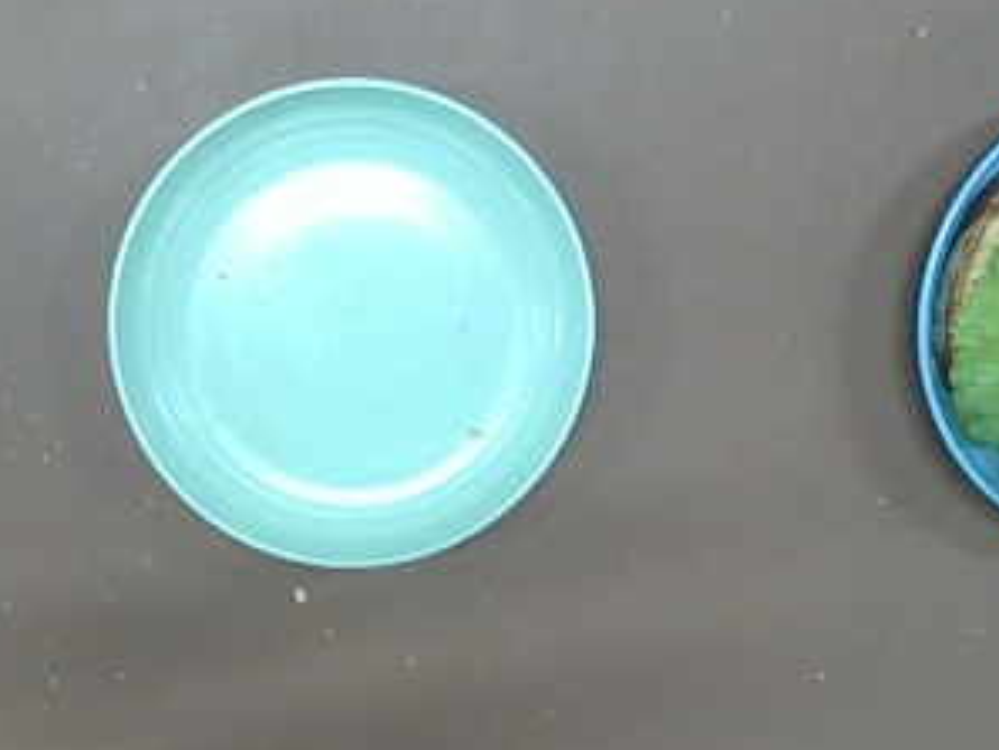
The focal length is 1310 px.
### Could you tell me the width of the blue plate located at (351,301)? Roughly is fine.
20 centimeters.

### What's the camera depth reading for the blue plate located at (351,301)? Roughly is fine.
55 centimeters.

